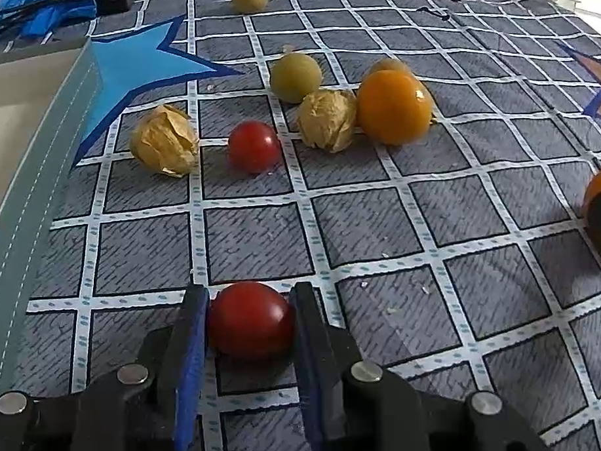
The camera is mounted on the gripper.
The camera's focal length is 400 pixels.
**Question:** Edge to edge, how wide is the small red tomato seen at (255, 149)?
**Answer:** approx. 2.2 centimetres

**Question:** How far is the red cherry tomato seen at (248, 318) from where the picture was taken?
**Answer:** approx. 10.5 centimetres

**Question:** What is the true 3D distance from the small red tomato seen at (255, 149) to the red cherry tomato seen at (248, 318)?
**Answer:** approx. 7.7 centimetres

